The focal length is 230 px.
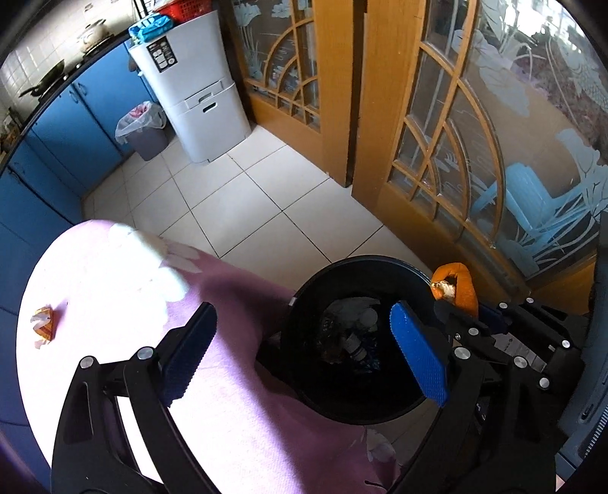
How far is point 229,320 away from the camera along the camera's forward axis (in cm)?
15.8

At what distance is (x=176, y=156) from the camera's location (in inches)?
42.43

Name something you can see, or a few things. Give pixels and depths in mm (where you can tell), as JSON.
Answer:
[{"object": "black bin", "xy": [344, 266], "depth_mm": 288}, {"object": "small crumpled orange wrapper", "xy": [44, 323]}, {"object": "plastic liner", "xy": [151, 117], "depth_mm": 922}, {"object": "small bottle", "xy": [356, 349], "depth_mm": 408}, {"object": "pink-clothed table", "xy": [236, 300]}]

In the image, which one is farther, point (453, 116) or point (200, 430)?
point (453, 116)

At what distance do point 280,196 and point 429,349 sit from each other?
2.807 ft

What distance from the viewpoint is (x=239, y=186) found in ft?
3.053

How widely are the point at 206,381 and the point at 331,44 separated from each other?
64.4 centimetres

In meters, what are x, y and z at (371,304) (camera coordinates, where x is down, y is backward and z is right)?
(0.122, -0.448, 0.138)

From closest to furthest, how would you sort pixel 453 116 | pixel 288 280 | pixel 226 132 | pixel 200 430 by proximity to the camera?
pixel 200 430, pixel 453 116, pixel 288 280, pixel 226 132

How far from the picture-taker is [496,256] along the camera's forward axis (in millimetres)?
419

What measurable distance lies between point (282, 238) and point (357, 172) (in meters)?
0.334

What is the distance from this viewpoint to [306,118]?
74.4 centimetres

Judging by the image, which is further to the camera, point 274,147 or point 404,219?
point 274,147

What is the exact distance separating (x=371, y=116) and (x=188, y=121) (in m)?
0.733

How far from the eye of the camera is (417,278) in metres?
0.267

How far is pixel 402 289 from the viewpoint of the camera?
1.050 feet

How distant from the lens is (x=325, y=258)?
2.509 ft

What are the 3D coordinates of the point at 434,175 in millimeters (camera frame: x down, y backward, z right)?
(-159, -464, 303)
